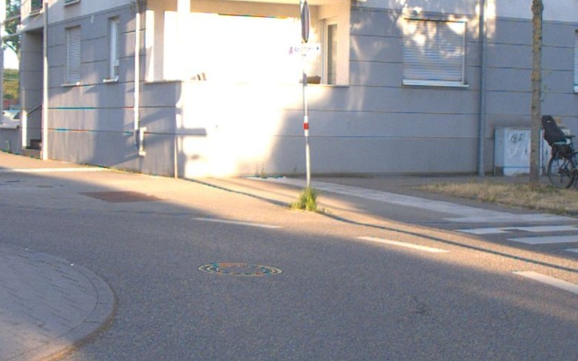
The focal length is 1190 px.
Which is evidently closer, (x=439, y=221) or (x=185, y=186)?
(x=439, y=221)

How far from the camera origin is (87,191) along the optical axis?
69.6 ft

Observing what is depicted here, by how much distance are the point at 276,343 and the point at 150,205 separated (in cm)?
1085

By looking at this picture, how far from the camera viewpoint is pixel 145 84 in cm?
2384

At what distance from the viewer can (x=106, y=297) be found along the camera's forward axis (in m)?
9.66

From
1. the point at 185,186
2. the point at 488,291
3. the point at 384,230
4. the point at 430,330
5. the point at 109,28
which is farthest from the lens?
the point at 109,28

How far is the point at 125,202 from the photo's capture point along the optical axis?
19.2 metres

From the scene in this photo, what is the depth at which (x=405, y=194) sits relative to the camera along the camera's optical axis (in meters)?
21.0

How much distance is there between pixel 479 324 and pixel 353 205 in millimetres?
9996

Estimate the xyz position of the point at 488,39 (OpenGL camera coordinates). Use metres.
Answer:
(4.41, 2.98, -26.25)

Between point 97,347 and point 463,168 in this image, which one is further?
point 463,168

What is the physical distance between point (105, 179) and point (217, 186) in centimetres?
311

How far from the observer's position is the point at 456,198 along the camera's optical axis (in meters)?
20.2

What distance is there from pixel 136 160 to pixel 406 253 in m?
12.1

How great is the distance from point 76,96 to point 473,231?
1425 centimetres

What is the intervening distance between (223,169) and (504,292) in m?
12.7

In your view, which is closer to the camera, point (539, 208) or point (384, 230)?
point (384, 230)

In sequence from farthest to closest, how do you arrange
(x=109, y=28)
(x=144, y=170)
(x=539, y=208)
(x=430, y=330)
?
(x=109, y=28) > (x=144, y=170) > (x=539, y=208) > (x=430, y=330)

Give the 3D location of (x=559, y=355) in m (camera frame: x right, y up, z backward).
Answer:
(1.82, -1.12, -8.12)

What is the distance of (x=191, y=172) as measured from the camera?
22.7 meters

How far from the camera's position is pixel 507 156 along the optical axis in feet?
86.1

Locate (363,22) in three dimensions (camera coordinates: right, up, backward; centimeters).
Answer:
(153, 313, -2455)

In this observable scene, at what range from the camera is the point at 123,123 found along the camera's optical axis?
991 inches
